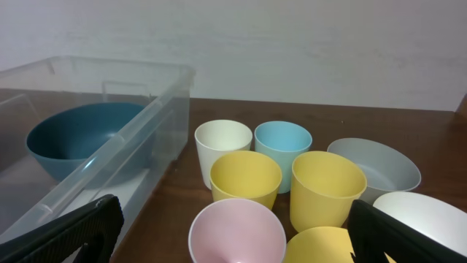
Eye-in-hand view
Question: Estimate the straight-line distance from the gripper tips to the pink cup. Roughly is fine.
Answer: 15 cm

Question: Estimate the straight-line distance from the gripper tips to the blue bowl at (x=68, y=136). Roughly is fine.
Answer: 37 cm

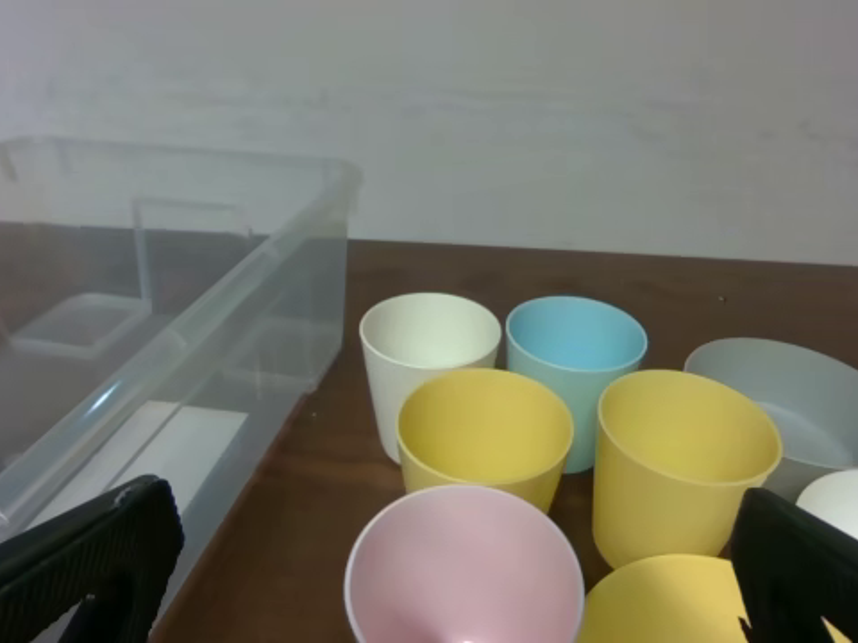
Question: Estimate the straight-line distance from the gripper tips to the pink cup. Roughly is fine.
Answer: 15 cm

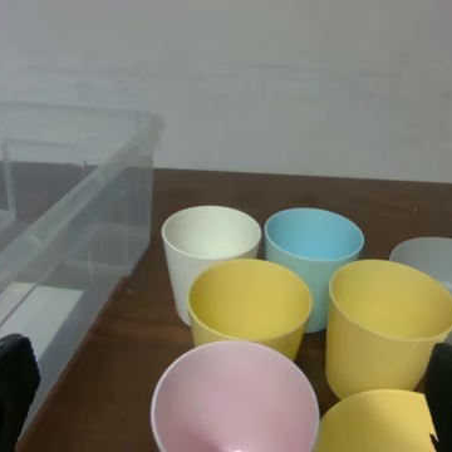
Question: Estimate the straight-line distance from the gripper tips to the pink cup. Roughly is fine.
Answer: 15 cm

